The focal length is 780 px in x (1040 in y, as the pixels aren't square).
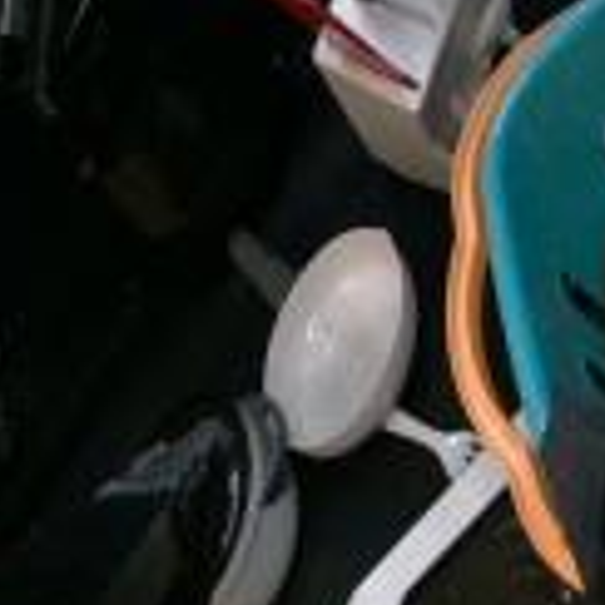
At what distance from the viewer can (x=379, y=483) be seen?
1.468 feet

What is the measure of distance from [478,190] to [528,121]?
30 millimetres

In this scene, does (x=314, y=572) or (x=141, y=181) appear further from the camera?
(x=141, y=181)

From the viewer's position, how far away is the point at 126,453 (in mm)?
629

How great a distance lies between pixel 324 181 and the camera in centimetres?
57.5

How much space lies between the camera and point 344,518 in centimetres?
45.6

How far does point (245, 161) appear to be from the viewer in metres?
0.590

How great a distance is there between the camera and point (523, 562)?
1.155 ft

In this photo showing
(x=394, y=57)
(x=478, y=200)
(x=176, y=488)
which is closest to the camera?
(x=176, y=488)

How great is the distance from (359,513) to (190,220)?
242 mm

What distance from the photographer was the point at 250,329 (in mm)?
571

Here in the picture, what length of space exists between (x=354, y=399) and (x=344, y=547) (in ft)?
0.213

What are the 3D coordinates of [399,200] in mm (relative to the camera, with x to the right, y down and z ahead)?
(64, -50, 513)

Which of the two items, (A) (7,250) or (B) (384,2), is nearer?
(B) (384,2)

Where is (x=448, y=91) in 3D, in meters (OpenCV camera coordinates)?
(0.075, -0.081, 0.398)

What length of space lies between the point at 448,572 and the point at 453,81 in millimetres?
186

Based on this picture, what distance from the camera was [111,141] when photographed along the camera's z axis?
1.934 ft

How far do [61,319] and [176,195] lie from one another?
0.701 feet

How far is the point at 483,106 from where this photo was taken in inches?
12.77

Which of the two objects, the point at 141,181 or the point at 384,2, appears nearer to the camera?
the point at 384,2

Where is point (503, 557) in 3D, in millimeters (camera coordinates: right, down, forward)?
(95, 91, 360)

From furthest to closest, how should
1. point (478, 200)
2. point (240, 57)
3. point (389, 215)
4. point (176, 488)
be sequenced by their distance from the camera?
1. point (240, 57)
2. point (389, 215)
3. point (478, 200)
4. point (176, 488)

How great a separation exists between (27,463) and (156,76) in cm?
29.4
